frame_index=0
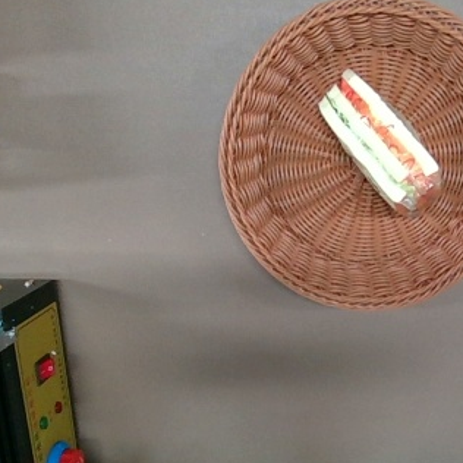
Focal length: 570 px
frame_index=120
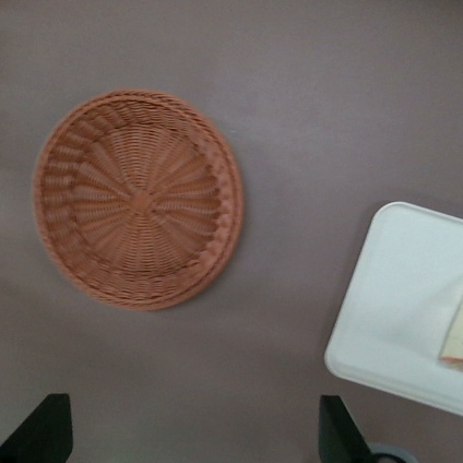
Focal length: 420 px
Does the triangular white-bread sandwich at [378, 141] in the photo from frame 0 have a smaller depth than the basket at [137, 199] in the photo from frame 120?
Yep
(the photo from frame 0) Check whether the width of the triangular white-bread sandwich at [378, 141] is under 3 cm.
Nope
